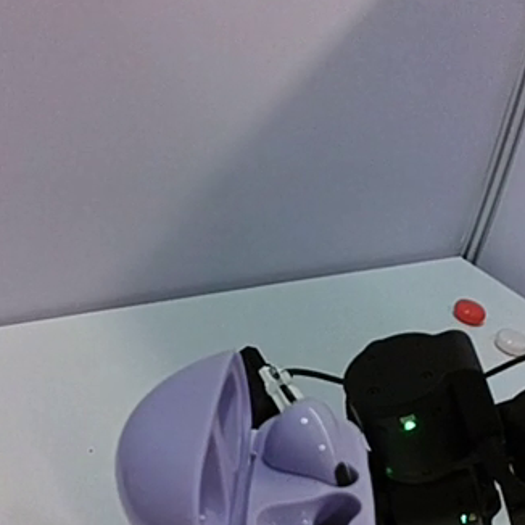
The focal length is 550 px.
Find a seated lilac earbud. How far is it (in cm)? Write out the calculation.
Position in the image: (308, 438)
Edge pixels: (267, 427), (345, 448)
Span in pixels = √((345 − 267)² + (448 − 427)²) = 81 px
Actual span ≈ 1.4 cm
Distance from the camera = focal length × actual span ÷ span in pixels = 550 × 1.4 ÷ 81 = 9.5 cm
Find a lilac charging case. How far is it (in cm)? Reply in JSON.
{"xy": [206, 506], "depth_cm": 7.0}
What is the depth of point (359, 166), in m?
0.75
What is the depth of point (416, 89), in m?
0.74
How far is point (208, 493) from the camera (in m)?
0.07
